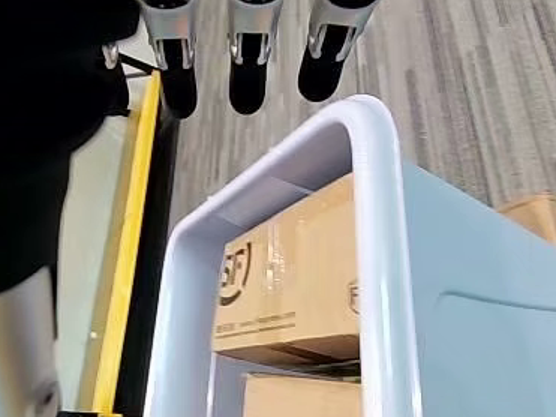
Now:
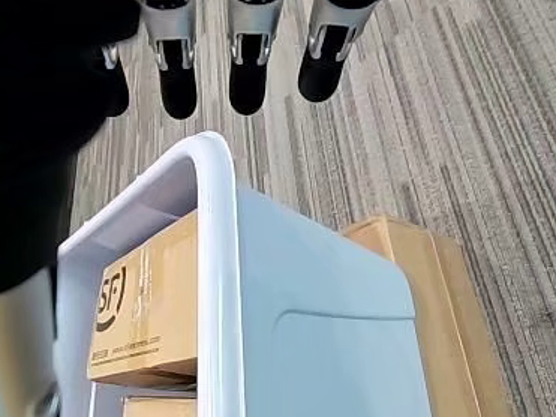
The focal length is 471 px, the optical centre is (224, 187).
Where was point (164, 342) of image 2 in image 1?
[299, 318]
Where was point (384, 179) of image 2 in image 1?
[532, 156]
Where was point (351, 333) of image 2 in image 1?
[517, 322]
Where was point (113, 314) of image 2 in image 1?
[238, 289]
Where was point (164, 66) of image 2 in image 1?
on the gripper
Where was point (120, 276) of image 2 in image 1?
[245, 252]
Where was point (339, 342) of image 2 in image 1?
[505, 331]
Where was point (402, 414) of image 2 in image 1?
out of view
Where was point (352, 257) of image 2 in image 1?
[515, 238]
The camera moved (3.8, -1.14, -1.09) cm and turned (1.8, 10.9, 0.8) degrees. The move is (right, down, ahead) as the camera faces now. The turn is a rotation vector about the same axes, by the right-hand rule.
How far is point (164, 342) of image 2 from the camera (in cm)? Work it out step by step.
Same point in image 1: (299, 318)
Lens distortion: small
Without the rotation = (299, 318) rotated by (-1.8, -10.9, -0.8) degrees = (211, 332)
Shift in x = 211 − 164 = 47 px
Pixels from centre = 211 − 224 = -13 px
Depth = (focal length × move right − pixels from centre × move ahead) / shift = (471 × 3.8 − (-13) × (-1.09)) / 47 = (1789.8 − 14.17) / 47 = 1775.63 / 47 = 37.8 cm
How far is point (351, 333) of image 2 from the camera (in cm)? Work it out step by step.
Same point in image 1: (517, 322)
Lens distortion: small
Without the rotation = (517, 322) rotated by (-1.8, -10.9, -0.8) degrees = (408, 322)
Shift in x = 408 − 351 = 57 px
Pixels from centre = 408 − 224 = 184 px
Depth = (focal length × move right − pixels from centre × move ahead) / shift = (471 × 3.8 − 184 × (-1.09)) / 57 = (1789.8 − (-200.56)) / 57 = 1990.36 / 57 = 34.9 cm
